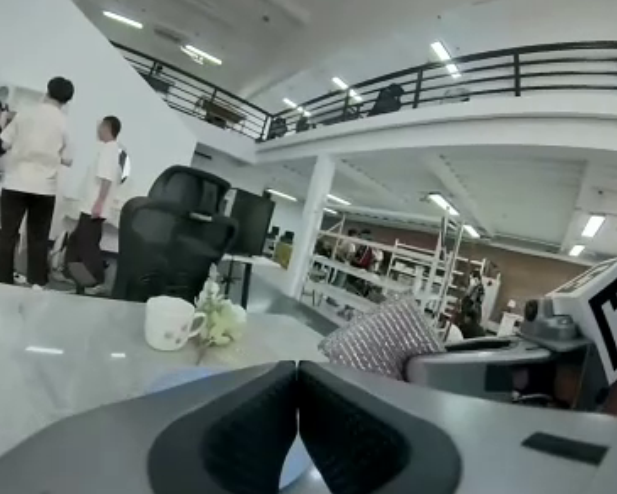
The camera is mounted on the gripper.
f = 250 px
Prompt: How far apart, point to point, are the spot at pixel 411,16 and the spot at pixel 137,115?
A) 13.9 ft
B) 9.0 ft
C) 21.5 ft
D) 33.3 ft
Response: A)

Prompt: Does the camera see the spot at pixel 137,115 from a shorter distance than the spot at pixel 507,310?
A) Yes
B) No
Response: A)

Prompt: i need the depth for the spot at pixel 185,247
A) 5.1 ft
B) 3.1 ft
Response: B)

